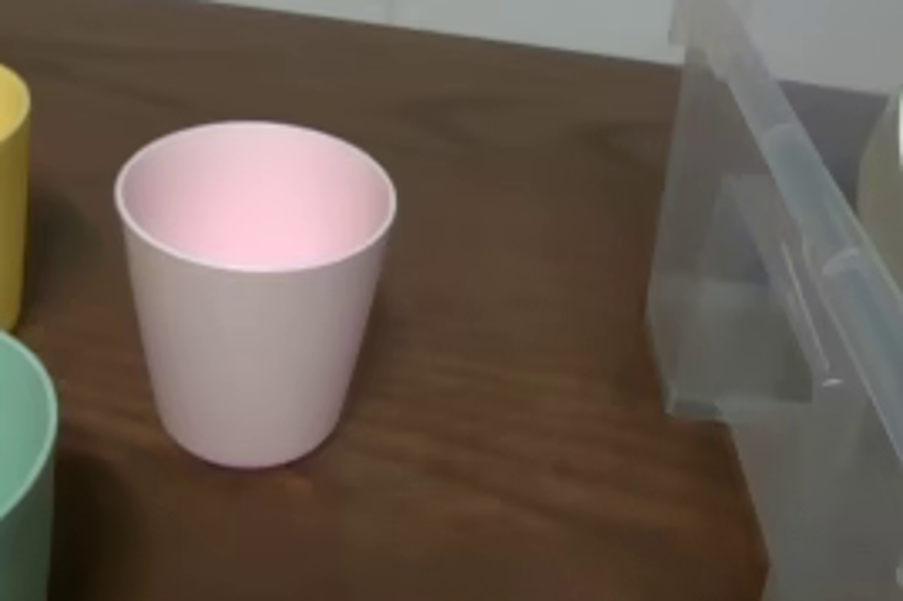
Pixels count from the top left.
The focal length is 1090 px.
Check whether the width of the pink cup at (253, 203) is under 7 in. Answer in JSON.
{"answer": true}

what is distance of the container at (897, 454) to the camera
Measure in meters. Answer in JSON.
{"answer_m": 0.167}

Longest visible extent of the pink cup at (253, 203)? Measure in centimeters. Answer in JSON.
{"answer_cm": 10.3}

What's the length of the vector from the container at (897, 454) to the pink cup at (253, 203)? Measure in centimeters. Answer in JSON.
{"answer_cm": 21.7}

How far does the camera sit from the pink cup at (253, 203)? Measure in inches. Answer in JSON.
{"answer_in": 13.5}

